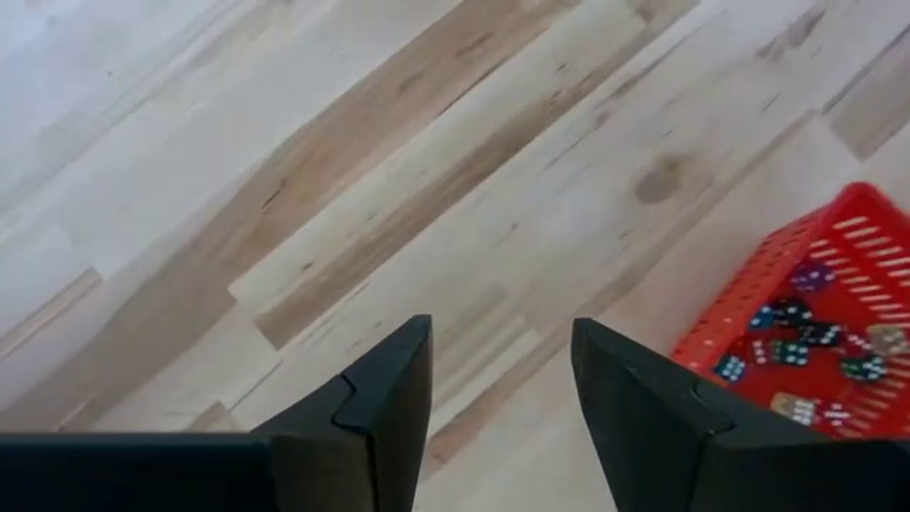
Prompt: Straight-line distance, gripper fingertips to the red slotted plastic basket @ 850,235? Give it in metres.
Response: 0.222 metres

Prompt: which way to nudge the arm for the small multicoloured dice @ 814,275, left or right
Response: right

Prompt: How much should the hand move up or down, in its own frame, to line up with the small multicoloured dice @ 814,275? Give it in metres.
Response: 0.036 metres down

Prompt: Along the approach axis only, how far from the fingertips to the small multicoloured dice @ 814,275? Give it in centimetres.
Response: 13.1 centimetres

